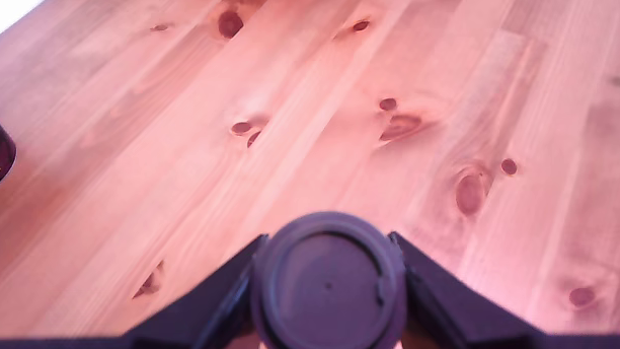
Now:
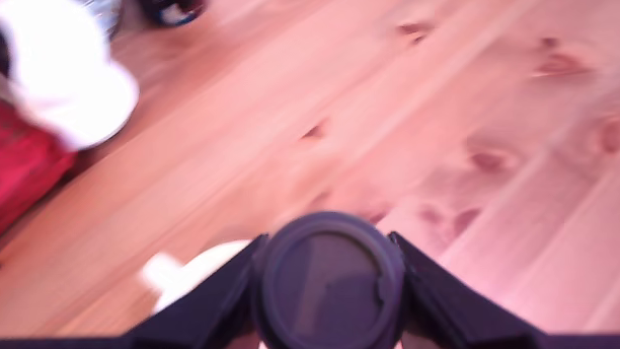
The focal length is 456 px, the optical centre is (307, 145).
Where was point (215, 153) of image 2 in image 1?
hidden
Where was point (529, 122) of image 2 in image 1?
[381, 201]
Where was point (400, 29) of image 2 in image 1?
[234, 131]
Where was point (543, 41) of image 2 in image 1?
[381, 103]
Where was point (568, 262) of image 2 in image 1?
out of view
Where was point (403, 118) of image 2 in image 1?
[248, 235]
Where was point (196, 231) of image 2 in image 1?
out of view
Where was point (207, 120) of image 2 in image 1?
[21, 304]
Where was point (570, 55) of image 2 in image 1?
[411, 112]
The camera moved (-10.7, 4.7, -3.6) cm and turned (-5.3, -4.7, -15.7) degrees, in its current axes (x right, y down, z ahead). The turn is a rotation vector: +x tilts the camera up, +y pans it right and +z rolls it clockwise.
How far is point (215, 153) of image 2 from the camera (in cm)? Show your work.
Same point in image 1: hidden, so can't triangulate
Estimated depth ≈ 36.0 cm
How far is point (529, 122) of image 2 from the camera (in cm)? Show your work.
Same point in image 1: (381, 201)
Lens distortion: small
Without the rotation = (381, 201) rotated by (5.3, 4.7, 15.7) degrees = (406, 183)
Shift in x = 406 − 529 = -123 px
Pixels from centre = 406 − 307 = 99 px
Depth = (focal length × move right − pixels from centre × move ahead) ÷ shift = (456 × (-10.7) − 99 × (-3.6)) ÷ (-123) = (-4879.2 − (-356.4)) ÷ (-123) = -4522.8 ÷ (-123) = 36.8 cm
